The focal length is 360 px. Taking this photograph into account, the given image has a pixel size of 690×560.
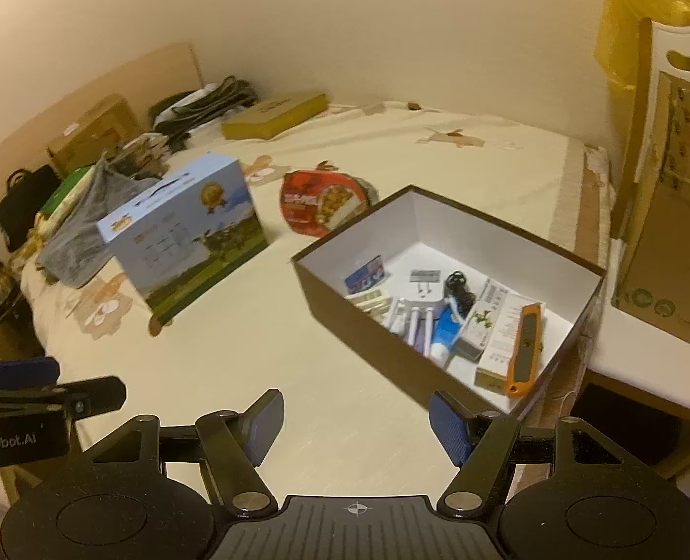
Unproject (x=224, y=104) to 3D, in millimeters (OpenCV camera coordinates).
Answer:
(-544, -806, 1443)

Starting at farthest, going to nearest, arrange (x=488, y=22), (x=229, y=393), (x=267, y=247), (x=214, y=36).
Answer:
(x=214, y=36) > (x=488, y=22) > (x=267, y=247) > (x=229, y=393)

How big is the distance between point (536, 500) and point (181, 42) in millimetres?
2278

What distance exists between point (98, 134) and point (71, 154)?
6.00 inches

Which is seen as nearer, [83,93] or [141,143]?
[141,143]

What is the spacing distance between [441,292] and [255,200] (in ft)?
1.904

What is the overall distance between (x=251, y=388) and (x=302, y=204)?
0.380 meters

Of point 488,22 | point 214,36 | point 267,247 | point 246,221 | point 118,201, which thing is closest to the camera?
point 246,221

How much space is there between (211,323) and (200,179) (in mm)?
250

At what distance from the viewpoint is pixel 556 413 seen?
368 millimetres

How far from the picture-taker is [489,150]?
894 mm

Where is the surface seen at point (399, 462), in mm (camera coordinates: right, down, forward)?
(61, 206, 370)

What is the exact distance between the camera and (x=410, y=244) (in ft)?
2.104

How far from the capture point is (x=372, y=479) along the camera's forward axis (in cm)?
36.1

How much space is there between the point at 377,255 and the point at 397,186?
0.967 feet

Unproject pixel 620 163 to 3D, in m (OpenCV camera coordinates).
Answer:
(0.840, -0.383, 0.838)

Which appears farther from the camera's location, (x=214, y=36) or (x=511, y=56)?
(x=214, y=36)

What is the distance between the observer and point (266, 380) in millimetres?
490

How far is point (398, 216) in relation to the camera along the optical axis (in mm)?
591

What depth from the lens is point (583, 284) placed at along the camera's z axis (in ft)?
1.310

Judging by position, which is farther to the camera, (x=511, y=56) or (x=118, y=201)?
(x=118, y=201)

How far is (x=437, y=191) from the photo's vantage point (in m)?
0.782

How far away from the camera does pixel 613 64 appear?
0.567 metres
